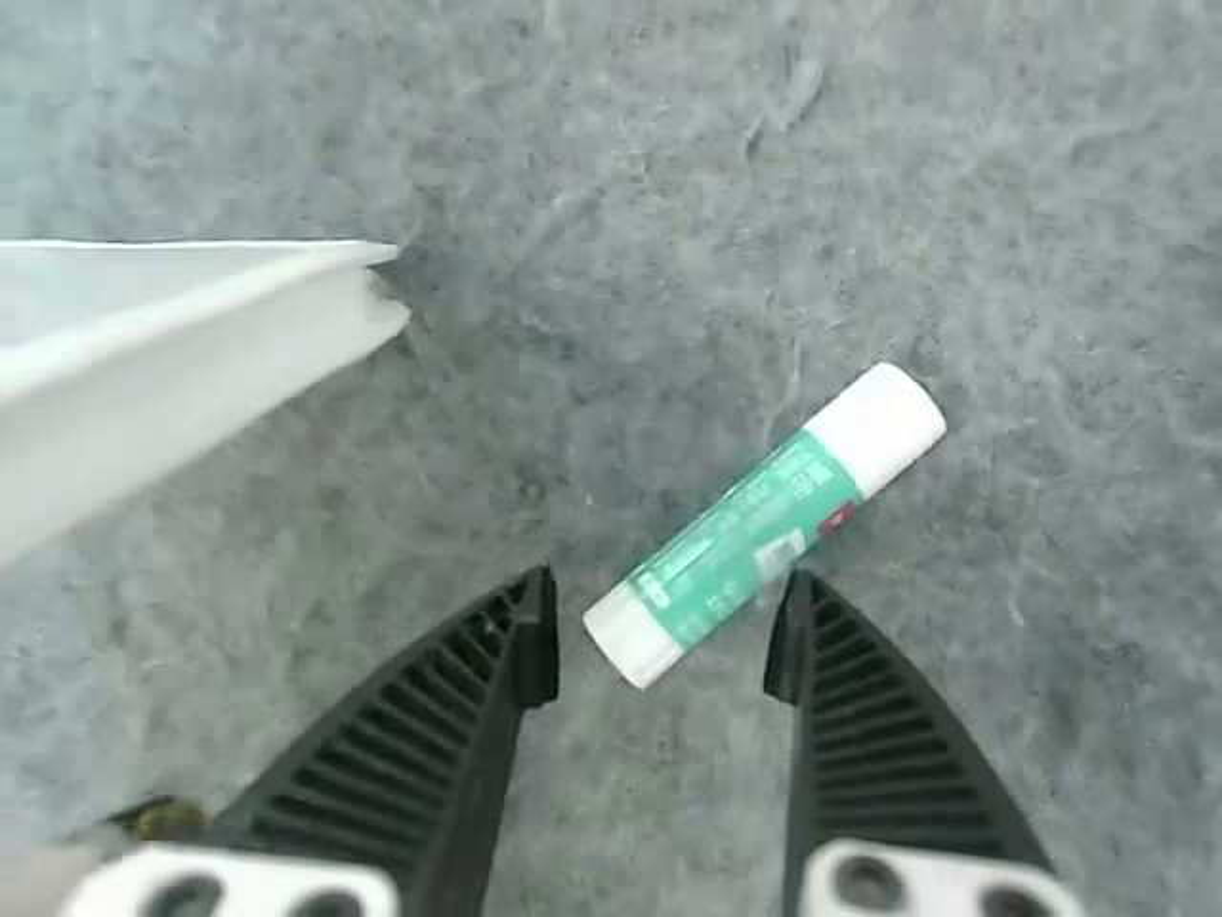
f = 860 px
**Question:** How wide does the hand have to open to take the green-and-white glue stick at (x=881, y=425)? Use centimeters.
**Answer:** 1.8 centimeters.

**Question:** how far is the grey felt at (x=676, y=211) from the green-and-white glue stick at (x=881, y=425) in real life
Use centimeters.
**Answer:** 7.9 centimeters.

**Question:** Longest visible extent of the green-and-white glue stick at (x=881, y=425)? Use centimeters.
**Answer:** 8.1 centimeters.

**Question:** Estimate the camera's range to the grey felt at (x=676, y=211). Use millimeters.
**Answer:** 212 millimeters.

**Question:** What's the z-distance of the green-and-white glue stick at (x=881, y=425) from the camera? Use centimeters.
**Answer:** 16.9 centimeters.

